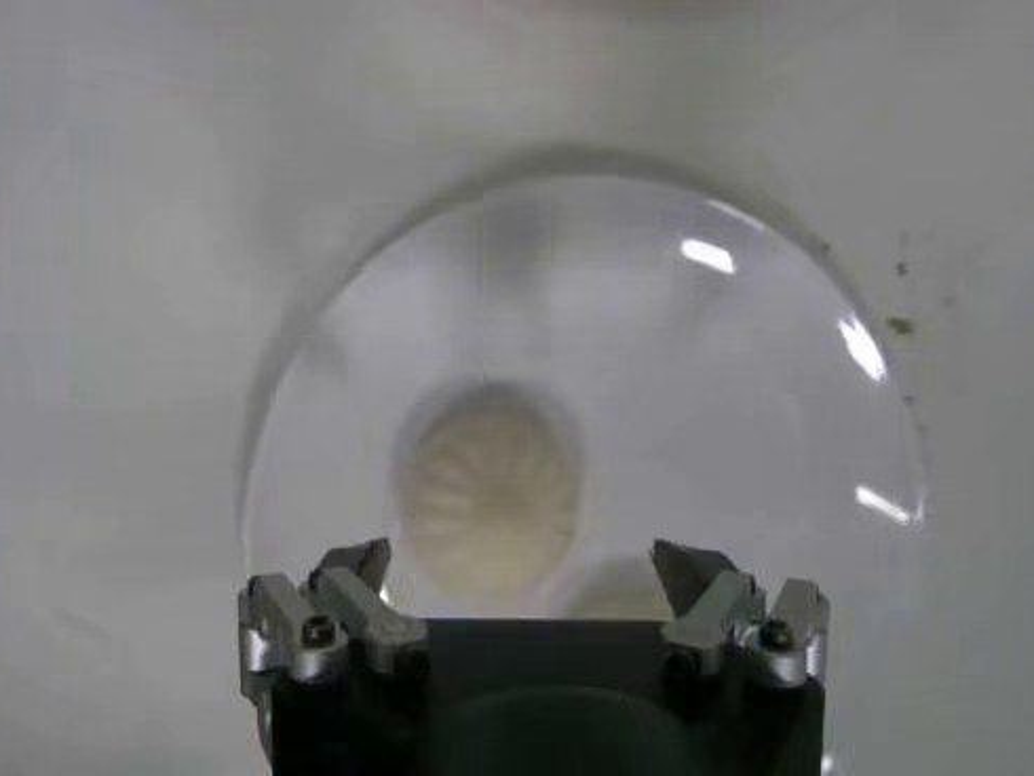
Question: I need the width of the pleated baozi.
(A) 20 mm (B) 40 mm (C) 81 mm (D) 10 mm
Answer: C

Question: Guess how far the pleated baozi is from the lens.
(A) 152 mm (B) 318 mm (C) 73 mm
Answer: B

